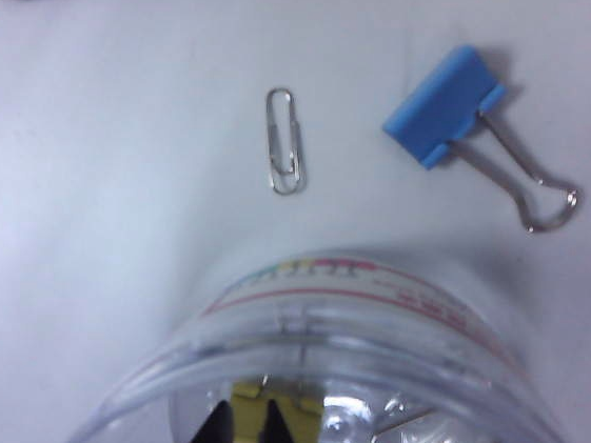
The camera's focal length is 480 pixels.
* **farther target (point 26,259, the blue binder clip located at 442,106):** point 26,259
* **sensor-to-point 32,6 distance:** 13 cm
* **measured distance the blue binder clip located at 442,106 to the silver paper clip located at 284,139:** 4 cm
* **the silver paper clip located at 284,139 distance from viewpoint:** 13 cm
